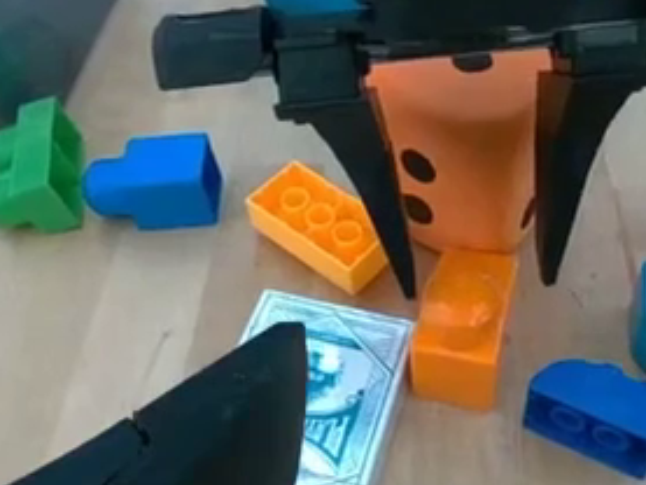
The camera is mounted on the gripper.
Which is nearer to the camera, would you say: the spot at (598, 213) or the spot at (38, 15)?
Weighing the spot at (598, 213) against the spot at (38, 15) for camera distance, the nearer is the spot at (598, 213).
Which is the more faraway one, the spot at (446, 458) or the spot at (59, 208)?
Between the spot at (446, 458) and the spot at (59, 208), the object deeper in the scene is the spot at (59, 208).
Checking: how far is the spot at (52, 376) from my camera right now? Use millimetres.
From the lens, the spot at (52, 376) is about 326 mm away.
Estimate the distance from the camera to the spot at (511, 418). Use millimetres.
The range from the camera to the spot at (511, 418) is 286 mm.
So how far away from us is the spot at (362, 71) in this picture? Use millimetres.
The spot at (362, 71) lies at roughly 226 mm from the camera.
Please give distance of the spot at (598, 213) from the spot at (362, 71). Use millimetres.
distance from the spot at (598, 213) to the spot at (362, 71) is roughly 168 mm
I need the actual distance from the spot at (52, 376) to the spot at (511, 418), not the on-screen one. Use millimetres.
Measured point to point, the spot at (52, 376) and the spot at (511, 418) are 188 mm apart.
